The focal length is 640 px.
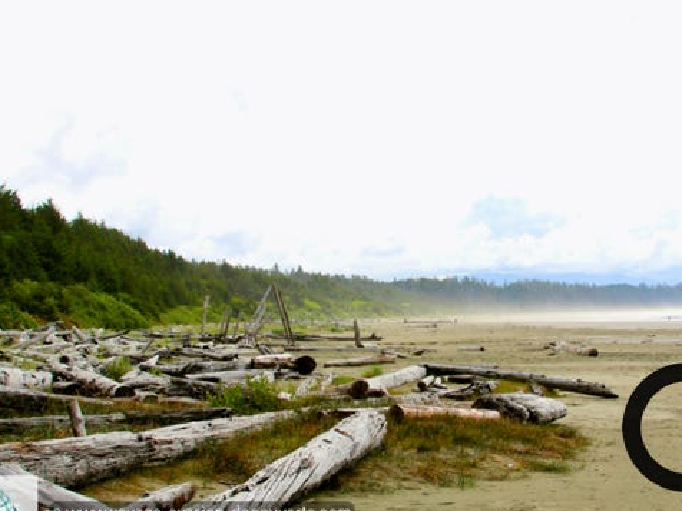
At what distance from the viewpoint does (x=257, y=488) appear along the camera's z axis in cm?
568

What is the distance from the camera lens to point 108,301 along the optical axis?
44290 mm

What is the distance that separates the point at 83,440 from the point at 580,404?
10516mm

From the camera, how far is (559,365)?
20.9 metres

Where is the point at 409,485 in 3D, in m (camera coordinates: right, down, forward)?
(0.75, 2.55, 6.99)

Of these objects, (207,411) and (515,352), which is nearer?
(207,411)

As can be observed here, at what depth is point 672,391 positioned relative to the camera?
14707mm

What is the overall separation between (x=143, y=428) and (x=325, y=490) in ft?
11.6

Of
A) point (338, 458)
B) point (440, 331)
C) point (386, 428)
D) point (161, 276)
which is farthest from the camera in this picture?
point (161, 276)

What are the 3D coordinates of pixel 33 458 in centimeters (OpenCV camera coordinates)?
(-272, 181, 582)

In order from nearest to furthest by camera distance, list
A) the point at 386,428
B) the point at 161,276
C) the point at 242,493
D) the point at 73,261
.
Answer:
1. the point at 242,493
2. the point at 386,428
3. the point at 73,261
4. the point at 161,276

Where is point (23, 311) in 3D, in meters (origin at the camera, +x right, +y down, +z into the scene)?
(-16.30, 2.90, 33.97)

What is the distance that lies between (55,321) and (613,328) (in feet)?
141

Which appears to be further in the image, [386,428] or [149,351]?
[149,351]

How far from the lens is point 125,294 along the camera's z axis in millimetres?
51571

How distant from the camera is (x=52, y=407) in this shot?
10.7m

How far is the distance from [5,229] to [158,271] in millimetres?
27070

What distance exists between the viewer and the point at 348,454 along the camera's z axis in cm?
719

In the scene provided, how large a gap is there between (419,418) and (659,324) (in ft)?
195

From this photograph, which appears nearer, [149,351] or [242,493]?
[242,493]

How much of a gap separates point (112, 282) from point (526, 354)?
3618 centimetres

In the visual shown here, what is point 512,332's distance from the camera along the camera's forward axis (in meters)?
48.2

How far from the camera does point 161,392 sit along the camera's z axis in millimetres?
13603
